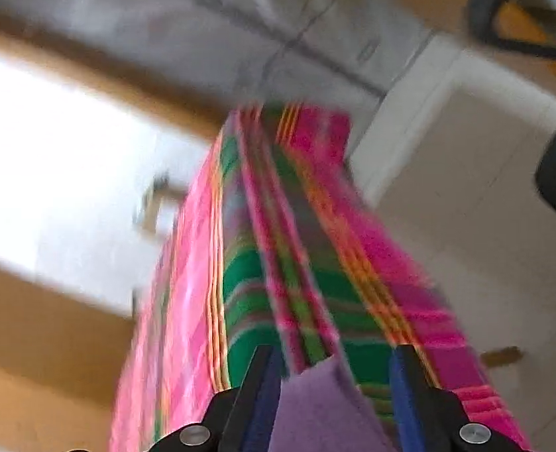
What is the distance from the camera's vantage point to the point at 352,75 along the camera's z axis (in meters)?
1.693

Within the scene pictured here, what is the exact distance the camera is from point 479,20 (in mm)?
363

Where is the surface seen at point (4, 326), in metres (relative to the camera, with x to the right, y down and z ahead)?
(-1.229, 0.411, 1.481)

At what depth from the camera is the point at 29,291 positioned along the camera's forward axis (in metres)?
1.718

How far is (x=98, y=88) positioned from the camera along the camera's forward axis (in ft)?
4.363

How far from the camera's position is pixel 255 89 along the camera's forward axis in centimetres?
168.3

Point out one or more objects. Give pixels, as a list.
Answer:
- table (274, 259)

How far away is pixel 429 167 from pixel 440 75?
376 mm

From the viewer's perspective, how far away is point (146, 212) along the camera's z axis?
1.488 metres

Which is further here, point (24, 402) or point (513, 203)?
point (24, 402)

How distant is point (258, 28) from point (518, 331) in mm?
1447

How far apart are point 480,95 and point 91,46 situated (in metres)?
1.493

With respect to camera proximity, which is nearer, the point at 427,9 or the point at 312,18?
the point at 427,9

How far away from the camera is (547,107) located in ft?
2.724

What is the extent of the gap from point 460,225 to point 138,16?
1443mm

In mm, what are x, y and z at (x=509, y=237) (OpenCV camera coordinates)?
(545, 22, 857)

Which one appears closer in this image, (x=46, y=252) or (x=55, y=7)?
(x=55, y=7)

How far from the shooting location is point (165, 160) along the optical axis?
1.515 metres
